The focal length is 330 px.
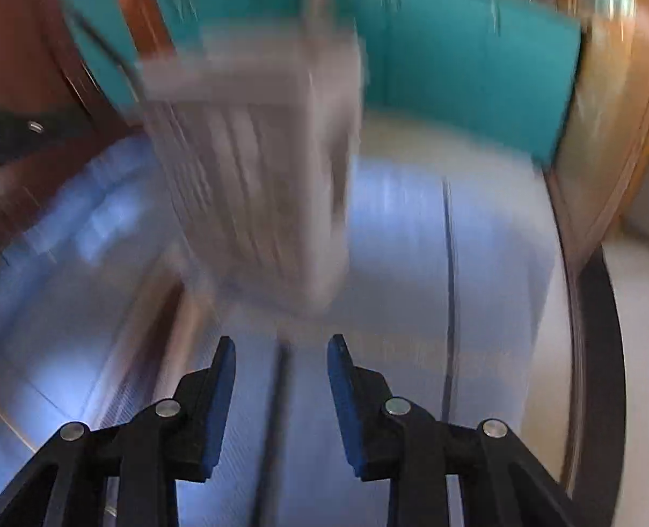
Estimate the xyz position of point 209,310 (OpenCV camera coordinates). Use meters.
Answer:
(-0.083, 0.035, 0.229)

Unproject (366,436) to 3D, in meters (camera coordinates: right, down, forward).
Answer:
(0.013, 0.047, 0.080)

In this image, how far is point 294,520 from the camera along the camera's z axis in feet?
0.45

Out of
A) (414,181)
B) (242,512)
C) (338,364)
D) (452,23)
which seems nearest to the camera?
(338,364)

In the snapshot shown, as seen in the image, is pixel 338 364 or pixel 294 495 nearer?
pixel 338 364

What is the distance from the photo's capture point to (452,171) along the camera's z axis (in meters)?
1.17

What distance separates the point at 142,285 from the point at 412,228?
0.773 ft

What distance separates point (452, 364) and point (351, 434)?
140mm

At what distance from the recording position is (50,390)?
6.58 inches

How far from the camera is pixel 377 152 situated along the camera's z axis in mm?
1217

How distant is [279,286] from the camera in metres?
0.23

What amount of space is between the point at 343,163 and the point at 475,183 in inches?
44.21

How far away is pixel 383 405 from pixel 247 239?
0.499 feet

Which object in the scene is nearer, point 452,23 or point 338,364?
point 338,364

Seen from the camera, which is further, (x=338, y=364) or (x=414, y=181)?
(x=414, y=181)

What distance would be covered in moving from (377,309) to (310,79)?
0.16 metres

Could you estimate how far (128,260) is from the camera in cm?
25.6

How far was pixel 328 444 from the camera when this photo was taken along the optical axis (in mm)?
168

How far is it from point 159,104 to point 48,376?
8.41 inches

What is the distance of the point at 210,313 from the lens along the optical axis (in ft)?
0.74

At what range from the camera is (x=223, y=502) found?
140 mm

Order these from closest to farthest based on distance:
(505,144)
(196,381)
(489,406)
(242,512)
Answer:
(196,381) → (242,512) → (489,406) → (505,144)

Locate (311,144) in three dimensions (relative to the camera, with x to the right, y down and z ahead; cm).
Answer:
(-0.5, -5.6, 14.9)
